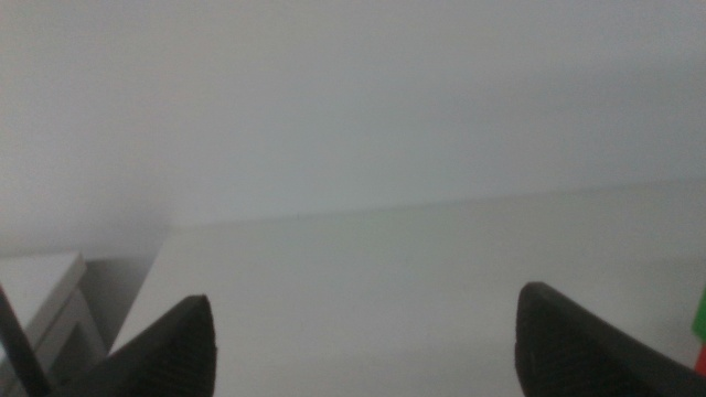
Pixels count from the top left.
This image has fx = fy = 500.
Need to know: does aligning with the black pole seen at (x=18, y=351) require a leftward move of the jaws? yes
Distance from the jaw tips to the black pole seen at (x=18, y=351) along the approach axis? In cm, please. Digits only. 25.3
